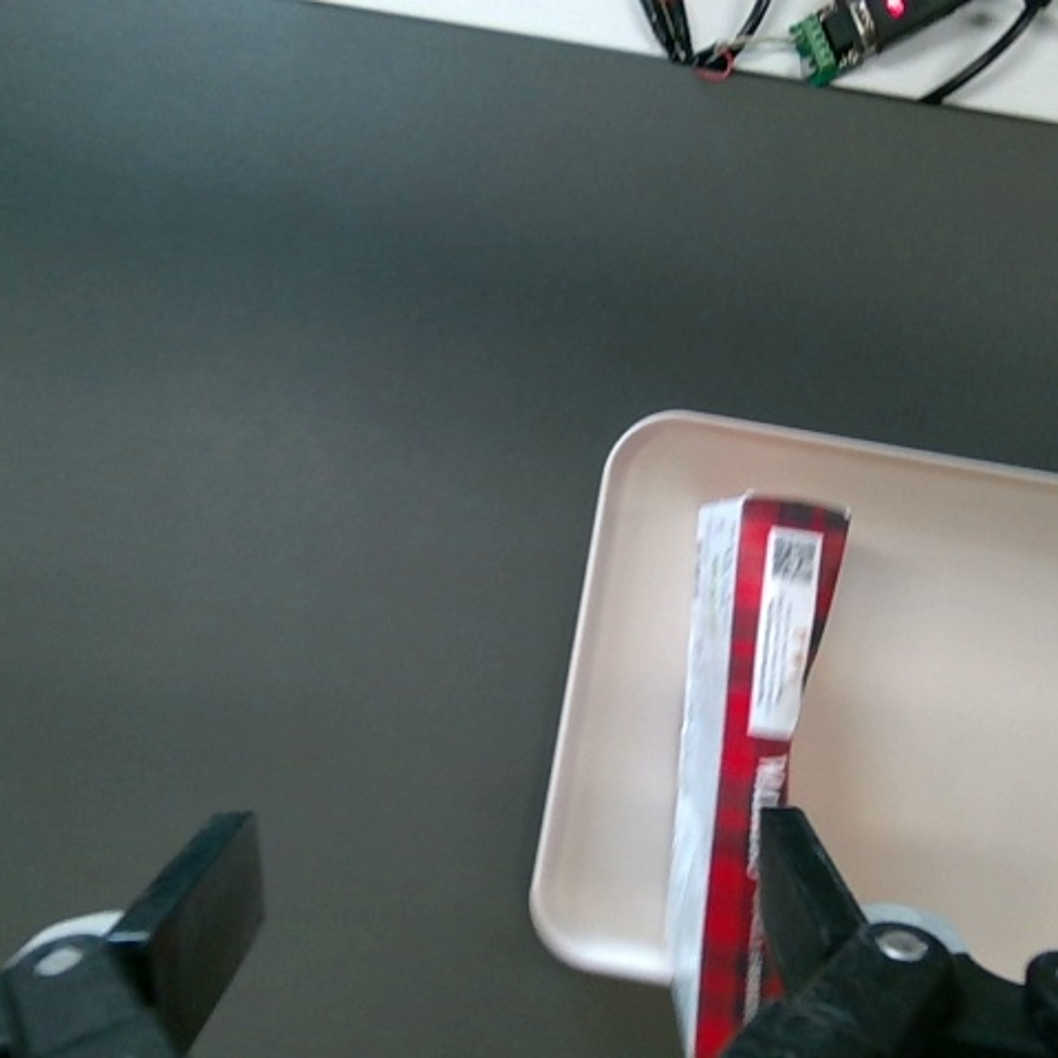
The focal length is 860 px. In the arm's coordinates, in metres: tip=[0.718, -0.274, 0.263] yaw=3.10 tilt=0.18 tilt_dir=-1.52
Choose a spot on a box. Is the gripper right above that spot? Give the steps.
Box: at (748, 730)
Going straight down, the gripper lands at: (548, 654)
Error right in the image ≈ 0.076 m
Error up in the image ≈ -0.015 m
Image right, in the arm's axes = (cos(yaw), sin(yaw)) = (cos(3.10), sin(3.10)) = (-0.999, 0.042)
Image up, in the arm's axes = (-sin(yaw), cos(yaw)) = (-0.042, -0.999)
Move = error right × image right + error up × image up = 0.076 × (-0.999, 0.042) + (-0.015) × (-0.042, -0.999) = (-0.075, 0.018) m
Goal = tip + move = (0.718, -0.274) + (-0.075, 0.018) = (0.643, -0.256) m
Distance to move = √((-0.075)² + 0.018²) = 0.077 m
Lined up (within 0.02 m)? 0.077 ≥ 0.02, so no
